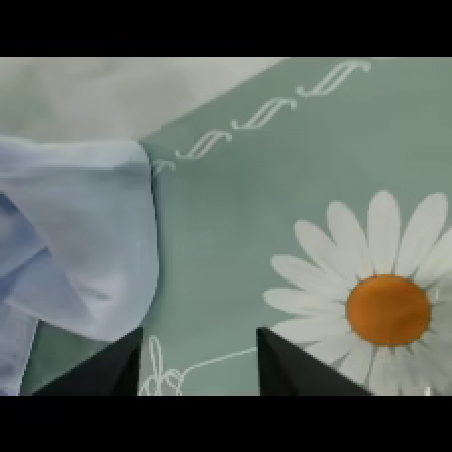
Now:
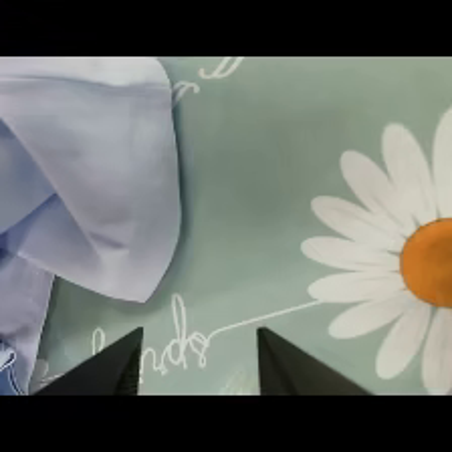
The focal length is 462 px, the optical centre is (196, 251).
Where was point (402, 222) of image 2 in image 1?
[345, 277]
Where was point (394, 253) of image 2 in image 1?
[340, 302]
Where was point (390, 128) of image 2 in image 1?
[333, 204]
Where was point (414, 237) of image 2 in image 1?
[357, 289]
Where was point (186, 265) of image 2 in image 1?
[163, 311]
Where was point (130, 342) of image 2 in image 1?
on the gripper
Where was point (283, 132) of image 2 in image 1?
[246, 202]
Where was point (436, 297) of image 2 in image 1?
[377, 338]
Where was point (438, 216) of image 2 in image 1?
[375, 273]
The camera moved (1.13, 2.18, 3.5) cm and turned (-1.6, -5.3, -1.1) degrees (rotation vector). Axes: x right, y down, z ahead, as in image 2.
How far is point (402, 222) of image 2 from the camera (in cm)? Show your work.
Match in image 1: (345, 277)
Lens distortion: small
Corrected for the turn = (345, 277) rotated by (1.6, 5.3, 1.1) degrees = (393, 268)
Shift in y = 268 - 222 = 46 px
Pixels from centre = 268 - 251 = 17 px
Depth = (focal length * move down - pixels from centre * move ahead) / shift = (462 * 2.18 - 17 * 3.5) / 46 = (1007.16 - 59.5) / 46 = 947.66 / 46 = 20.6 cm
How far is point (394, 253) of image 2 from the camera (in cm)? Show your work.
Match in image 1: (340, 302)
Lens distortion: small
Corrected for the turn = (340, 302) rotated by (1.6, 5.3, 1.1) degrees = (387, 294)
Shift in y = 294 - 253 = 41 px
Pixels from centre = 294 - 251 = 43 px
Depth = (focal length * move down - pixels from centre * move ahead) / shift = (462 * 2.18 - 43 * 3.5) / 41 = (1007.16 - 150.5) / 41 = 856.66 / 41 = 20.9 cm
